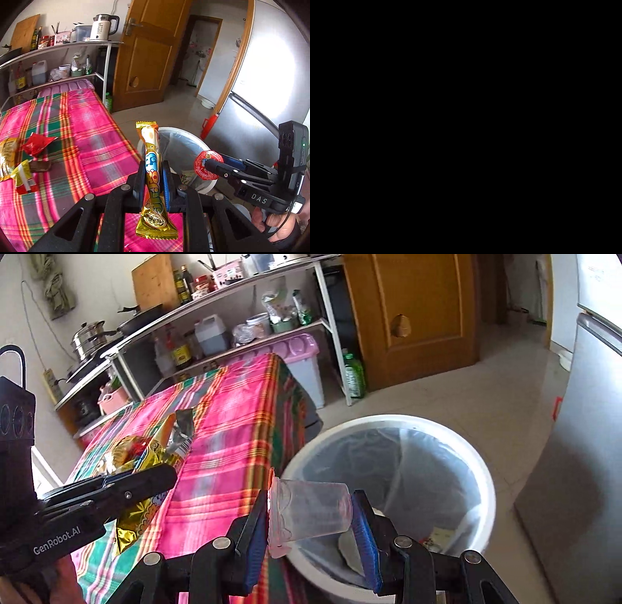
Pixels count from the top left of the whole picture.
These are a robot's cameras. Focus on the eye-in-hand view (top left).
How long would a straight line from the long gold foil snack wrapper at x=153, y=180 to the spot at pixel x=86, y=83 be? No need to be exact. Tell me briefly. Best guess: 115 centimeters.
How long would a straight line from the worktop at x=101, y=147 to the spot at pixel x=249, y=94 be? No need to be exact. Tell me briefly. Best guess: 69 centimeters.
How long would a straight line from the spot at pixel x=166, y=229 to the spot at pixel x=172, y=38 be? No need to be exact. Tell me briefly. Best guess: 154 centimeters.
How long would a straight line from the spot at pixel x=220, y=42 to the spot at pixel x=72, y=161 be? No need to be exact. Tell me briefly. Best guess: 269 centimeters.
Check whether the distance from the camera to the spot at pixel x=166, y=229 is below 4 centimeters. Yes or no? no
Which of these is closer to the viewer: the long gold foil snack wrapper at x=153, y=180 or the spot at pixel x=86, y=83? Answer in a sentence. The long gold foil snack wrapper at x=153, y=180 is closer to the camera.
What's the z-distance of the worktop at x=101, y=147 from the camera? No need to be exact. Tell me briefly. Roughly 22 centimeters.
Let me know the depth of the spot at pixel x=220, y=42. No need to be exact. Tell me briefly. Approximately 152 centimeters.
